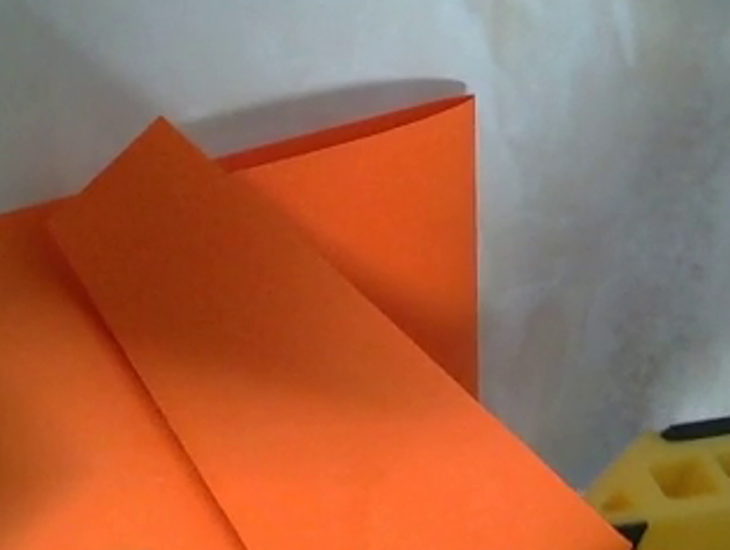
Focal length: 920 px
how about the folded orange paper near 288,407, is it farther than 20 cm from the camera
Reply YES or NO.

NO

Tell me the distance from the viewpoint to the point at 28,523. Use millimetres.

103 mm

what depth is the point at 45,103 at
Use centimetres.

9.5 cm

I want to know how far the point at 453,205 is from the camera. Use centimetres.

15.4 cm

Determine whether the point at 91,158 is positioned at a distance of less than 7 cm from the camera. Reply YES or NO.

NO

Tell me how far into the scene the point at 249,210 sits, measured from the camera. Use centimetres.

10.8 cm

